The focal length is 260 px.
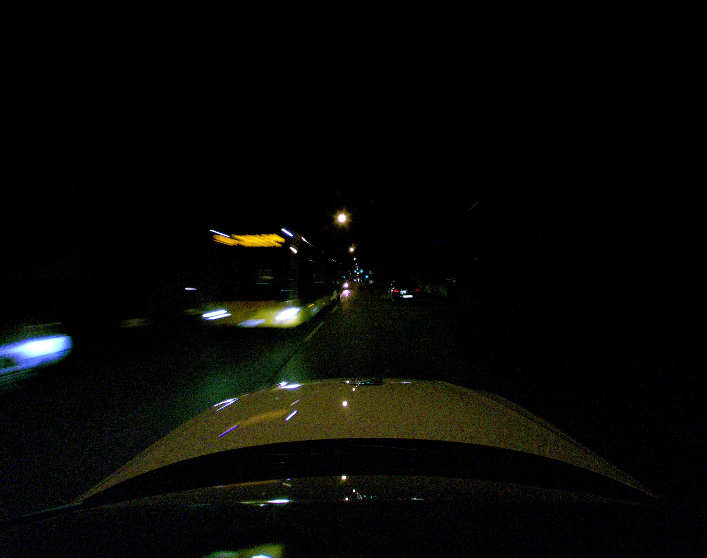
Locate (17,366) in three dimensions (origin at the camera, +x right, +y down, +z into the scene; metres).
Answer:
(-5.05, 1.31, 3.92)

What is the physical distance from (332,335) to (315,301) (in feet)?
10.8

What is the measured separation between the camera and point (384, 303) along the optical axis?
16427mm

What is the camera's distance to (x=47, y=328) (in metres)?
4.32

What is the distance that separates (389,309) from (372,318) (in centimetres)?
299

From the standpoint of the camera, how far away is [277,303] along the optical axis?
771 cm

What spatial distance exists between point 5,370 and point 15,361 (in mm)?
138

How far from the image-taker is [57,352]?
4.43 m

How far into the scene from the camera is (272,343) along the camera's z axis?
669 cm

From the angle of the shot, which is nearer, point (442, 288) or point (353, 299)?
point (442, 288)

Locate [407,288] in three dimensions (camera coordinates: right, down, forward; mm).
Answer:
(2858, 629, 15567)

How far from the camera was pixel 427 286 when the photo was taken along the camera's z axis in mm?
23185

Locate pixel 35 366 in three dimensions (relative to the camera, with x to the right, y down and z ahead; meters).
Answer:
(-5.05, 1.37, 4.13)

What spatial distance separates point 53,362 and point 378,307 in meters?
11.8

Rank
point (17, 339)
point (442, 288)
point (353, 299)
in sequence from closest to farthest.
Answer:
point (17, 339) → point (442, 288) → point (353, 299)

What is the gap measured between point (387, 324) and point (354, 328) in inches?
55.4

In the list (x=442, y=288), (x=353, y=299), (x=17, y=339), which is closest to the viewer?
(x=17, y=339)

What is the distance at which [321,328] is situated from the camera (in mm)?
8449

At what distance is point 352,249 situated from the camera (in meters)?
59.6

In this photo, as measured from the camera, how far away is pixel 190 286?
1344 cm

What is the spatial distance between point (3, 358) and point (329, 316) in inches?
331
